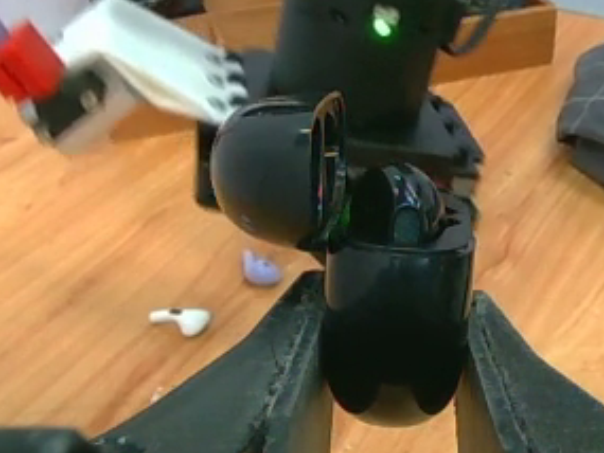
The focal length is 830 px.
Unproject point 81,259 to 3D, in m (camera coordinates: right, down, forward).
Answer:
(-0.126, 0.019, 0.499)

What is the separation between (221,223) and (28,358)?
0.14 meters

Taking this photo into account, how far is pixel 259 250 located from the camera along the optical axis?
491mm

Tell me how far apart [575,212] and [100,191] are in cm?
30.3

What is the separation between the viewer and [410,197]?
0.11m

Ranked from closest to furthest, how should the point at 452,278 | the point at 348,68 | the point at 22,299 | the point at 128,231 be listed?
1. the point at 452,278
2. the point at 348,68
3. the point at 22,299
4. the point at 128,231

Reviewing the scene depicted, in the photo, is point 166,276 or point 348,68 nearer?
point 348,68

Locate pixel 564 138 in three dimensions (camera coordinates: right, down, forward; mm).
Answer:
(173, -58, 530)

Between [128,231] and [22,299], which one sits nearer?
[22,299]

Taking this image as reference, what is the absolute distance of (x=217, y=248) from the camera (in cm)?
49.5

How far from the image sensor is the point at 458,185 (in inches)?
11.15

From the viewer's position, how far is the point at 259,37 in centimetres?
66.9

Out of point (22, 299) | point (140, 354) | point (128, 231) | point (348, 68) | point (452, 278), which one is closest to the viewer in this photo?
point (452, 278)

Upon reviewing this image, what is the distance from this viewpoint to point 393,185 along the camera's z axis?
0.367ft

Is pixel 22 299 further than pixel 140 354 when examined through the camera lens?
Yes

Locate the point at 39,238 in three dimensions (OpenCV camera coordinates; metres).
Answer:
(-0.156, 0.006, 0.519)

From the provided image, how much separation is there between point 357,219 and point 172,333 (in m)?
0.34

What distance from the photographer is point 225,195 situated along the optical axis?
11.3cm

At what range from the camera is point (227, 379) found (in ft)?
0.32

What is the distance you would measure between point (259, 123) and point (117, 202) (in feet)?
1.47

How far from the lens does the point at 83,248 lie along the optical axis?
0.51m

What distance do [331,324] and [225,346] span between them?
32.6 cm

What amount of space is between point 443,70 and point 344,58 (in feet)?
1.26
